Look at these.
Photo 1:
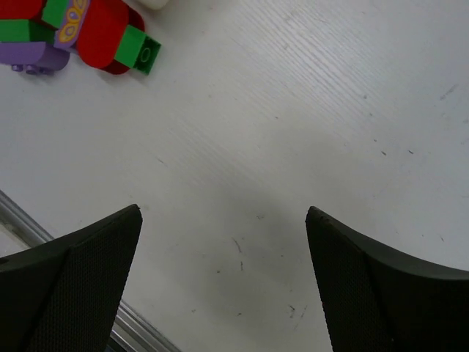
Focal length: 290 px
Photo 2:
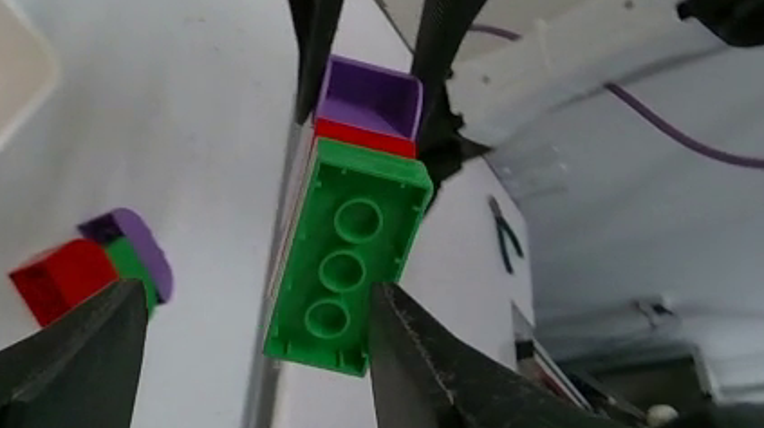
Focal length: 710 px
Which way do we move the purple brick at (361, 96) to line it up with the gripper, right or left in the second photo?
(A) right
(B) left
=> (B) left
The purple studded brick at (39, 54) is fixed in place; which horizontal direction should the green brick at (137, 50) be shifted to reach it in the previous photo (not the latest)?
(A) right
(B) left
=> (B) left
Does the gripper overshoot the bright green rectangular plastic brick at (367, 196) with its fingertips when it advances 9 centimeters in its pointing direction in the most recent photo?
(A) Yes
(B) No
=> (A) Yes
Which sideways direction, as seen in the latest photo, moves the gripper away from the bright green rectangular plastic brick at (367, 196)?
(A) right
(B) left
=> (B) left
